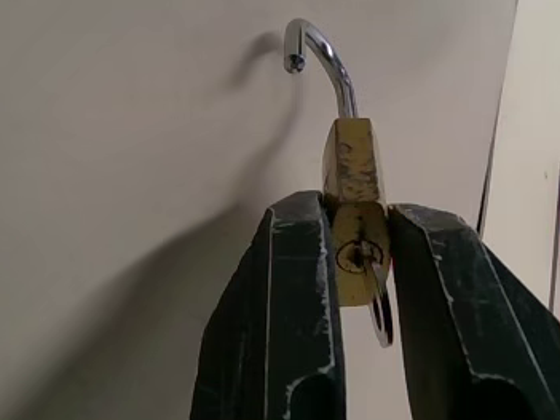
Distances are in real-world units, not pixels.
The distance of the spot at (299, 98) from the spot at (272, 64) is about 1 centimetre.
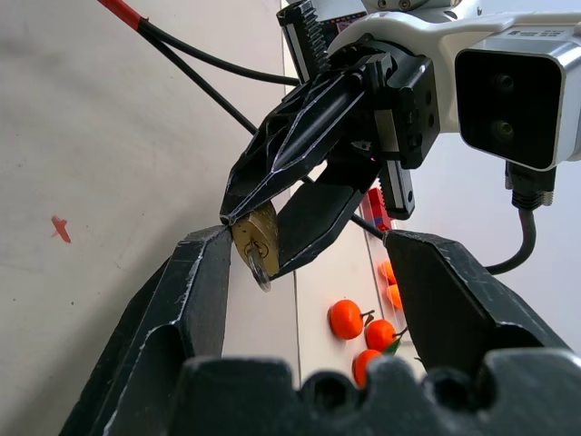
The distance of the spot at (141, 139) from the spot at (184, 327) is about 16 centimetres.
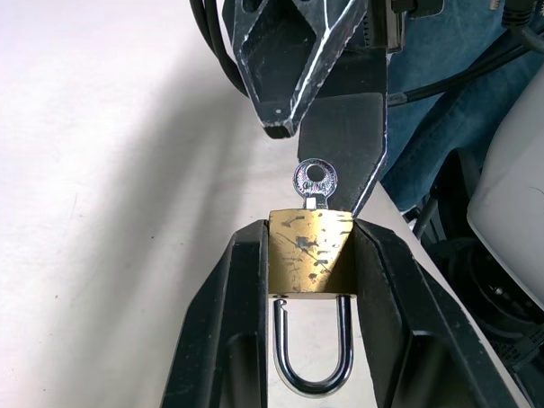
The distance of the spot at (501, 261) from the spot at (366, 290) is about 24 centimetres.
